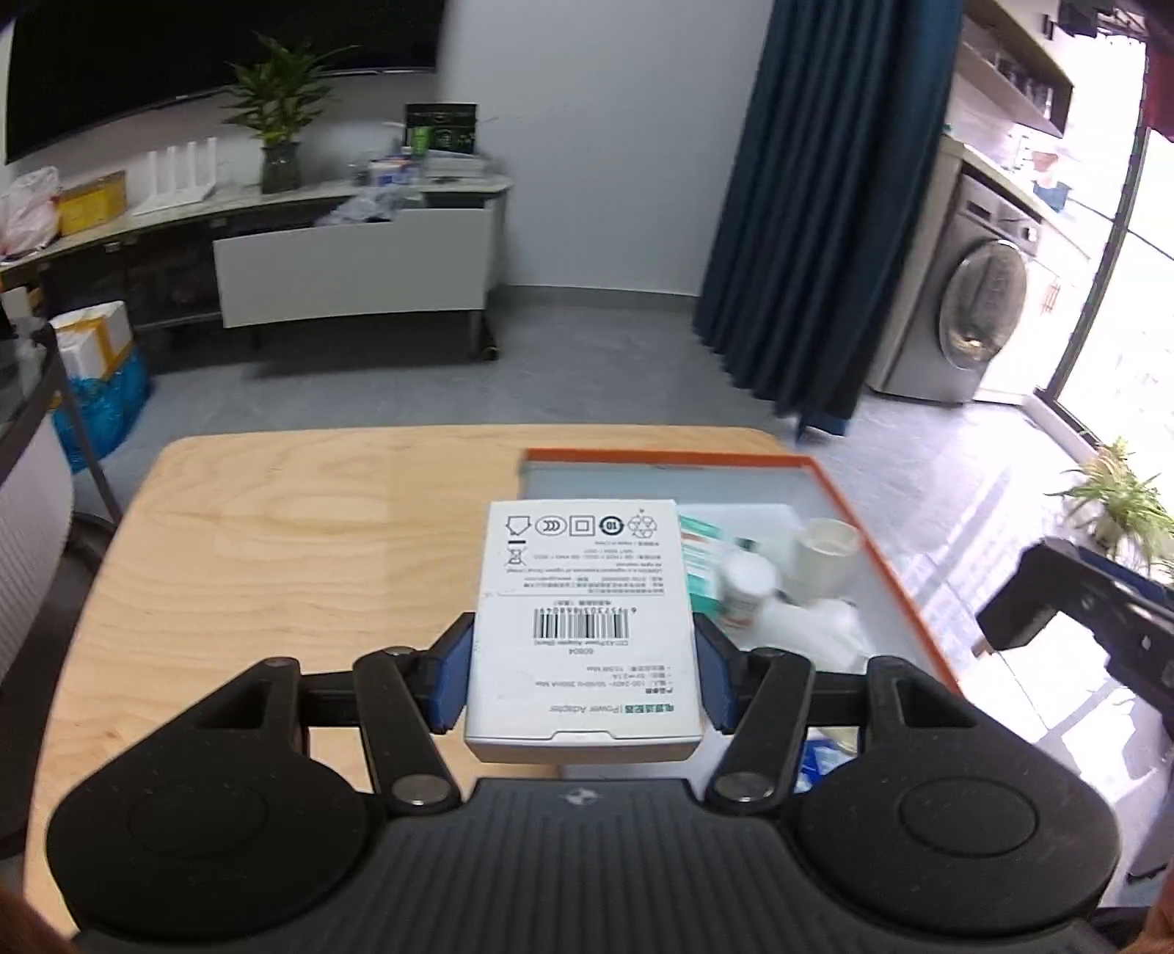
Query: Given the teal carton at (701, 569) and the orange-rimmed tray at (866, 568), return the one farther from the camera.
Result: The orange-rimmed tray.
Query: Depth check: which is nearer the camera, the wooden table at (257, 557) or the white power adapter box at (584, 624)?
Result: The white power adapter box.
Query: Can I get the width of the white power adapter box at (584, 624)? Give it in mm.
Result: Roughly 55 mm.
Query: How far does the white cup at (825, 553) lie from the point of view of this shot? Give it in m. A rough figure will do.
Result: Roughly 0.31 m.
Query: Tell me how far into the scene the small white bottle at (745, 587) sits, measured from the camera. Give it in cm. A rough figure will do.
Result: Roughly 29 cm.
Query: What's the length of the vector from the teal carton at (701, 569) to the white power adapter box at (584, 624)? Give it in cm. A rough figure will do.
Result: Roughly 17 cm.
